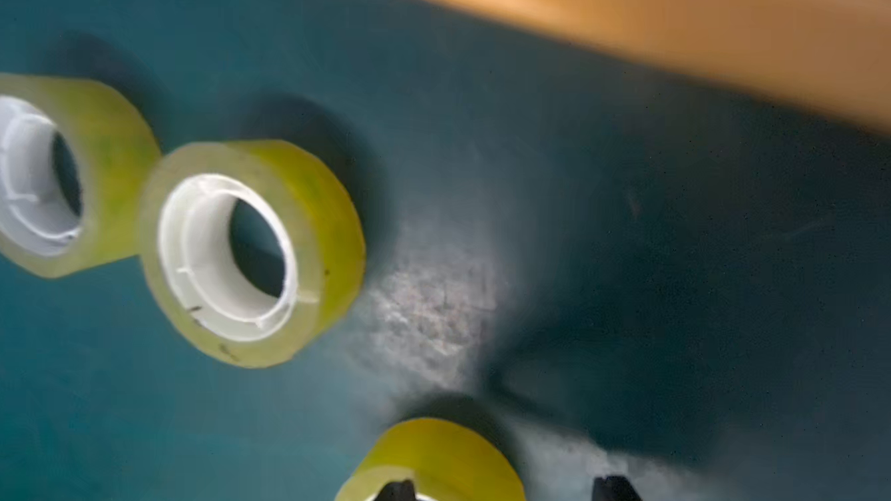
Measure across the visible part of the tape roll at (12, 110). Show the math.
True size ≈ 4.7 cm
Edges: (47, 277), (61, 78)
Size in the image = √((61 − 47)² + (277 − 78)²) = 199 px
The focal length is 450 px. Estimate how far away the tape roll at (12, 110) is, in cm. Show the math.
Distance = focal length × true size ÷ size in the image = 450 × 4.7 ÷ 199 = 10.6 cm
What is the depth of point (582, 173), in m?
0.096
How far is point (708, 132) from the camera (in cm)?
8.9
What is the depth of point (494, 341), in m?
0.110
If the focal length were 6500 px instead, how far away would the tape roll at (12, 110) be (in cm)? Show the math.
Distance = focal length × true size ÷ size in the image = 6500 × 4.7 ÷ 199 = 153.5 cm
